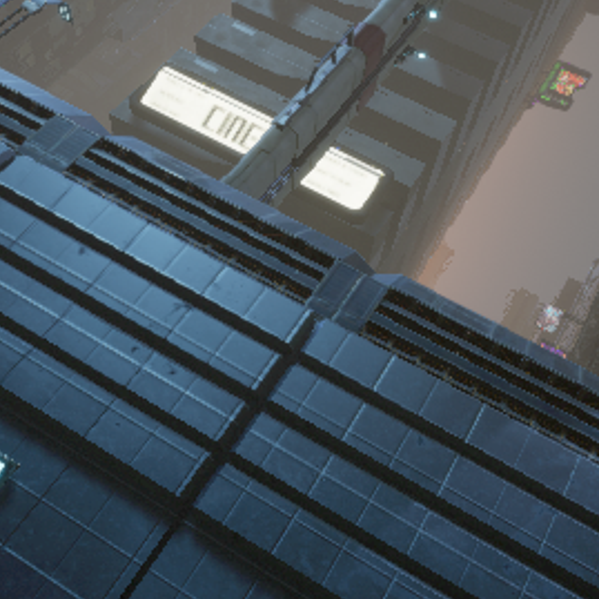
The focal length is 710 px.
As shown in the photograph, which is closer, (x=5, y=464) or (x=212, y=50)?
(x=5, y=464)

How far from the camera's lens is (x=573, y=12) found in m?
52.9

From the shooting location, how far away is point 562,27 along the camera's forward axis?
51.9 meters

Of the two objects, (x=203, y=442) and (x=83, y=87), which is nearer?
(x=203, y=442)

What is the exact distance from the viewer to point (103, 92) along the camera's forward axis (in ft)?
267

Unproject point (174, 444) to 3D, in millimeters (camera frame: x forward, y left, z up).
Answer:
(9657, 1719, -2016)

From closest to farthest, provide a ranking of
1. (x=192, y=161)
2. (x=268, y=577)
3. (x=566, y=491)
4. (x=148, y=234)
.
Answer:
(x=268, y=577)
(x=566, y=491)
(x=148, y=234)
(x=192, y=161)

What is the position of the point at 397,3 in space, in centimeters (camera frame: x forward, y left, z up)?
(2013, -265, 793)

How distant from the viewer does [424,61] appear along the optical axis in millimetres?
32944

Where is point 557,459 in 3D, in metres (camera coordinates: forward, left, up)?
(9.96, -3.67, -2.30)

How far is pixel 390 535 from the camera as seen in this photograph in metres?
9.17

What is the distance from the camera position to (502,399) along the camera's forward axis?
11.1 m

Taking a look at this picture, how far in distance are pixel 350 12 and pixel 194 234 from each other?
25.9 metres

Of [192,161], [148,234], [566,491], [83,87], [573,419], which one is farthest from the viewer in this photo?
[83,87]

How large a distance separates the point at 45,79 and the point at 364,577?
49702 mm

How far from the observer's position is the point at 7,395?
9931mm

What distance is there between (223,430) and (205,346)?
1394mm

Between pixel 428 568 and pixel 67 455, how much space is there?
16.7 feet

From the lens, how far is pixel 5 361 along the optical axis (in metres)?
10.2

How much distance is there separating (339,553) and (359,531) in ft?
1.37

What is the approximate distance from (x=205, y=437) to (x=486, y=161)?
43.9 m

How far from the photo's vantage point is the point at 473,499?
953 centimetres

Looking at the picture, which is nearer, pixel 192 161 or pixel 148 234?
pixel 148 234
